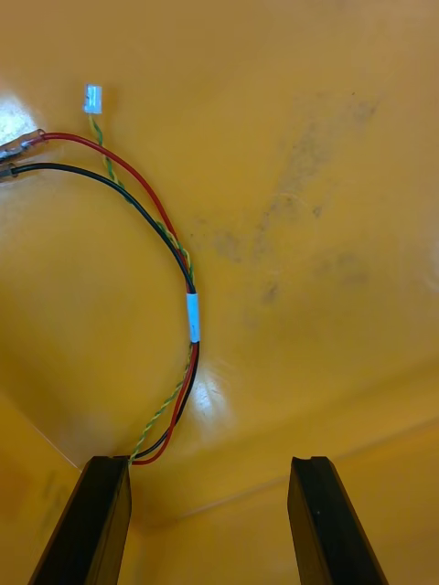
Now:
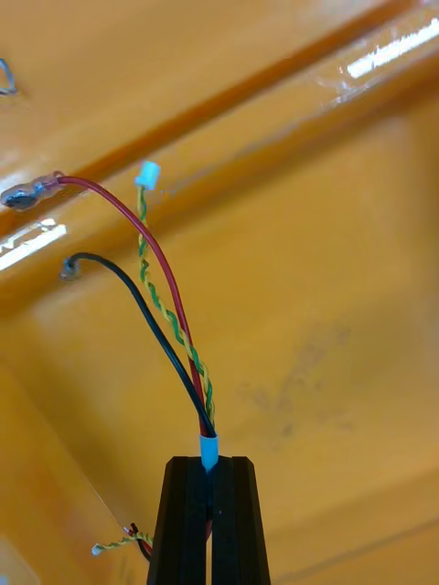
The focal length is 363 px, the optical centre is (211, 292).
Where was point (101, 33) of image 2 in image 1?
out of view
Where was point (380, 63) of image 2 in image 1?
out of view
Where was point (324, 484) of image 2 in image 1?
[327, 380]
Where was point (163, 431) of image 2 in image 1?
[87, 316]
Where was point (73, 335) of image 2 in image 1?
out of view
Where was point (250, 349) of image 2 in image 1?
[210, 172]
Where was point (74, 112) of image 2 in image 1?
out of view
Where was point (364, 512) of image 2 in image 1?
[379, 411]
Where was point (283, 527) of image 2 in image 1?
[270, 437]
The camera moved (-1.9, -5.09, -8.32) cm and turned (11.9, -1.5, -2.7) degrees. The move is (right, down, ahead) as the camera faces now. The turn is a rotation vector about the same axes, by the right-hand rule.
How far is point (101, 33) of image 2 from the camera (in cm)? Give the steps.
Match in image 1: out of view, so can't triangulate
Depth ~ 18.3 cm
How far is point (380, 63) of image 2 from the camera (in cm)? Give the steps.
Match in image 1: out of view, so can't triangulate
Depth ~ 12.8 cm
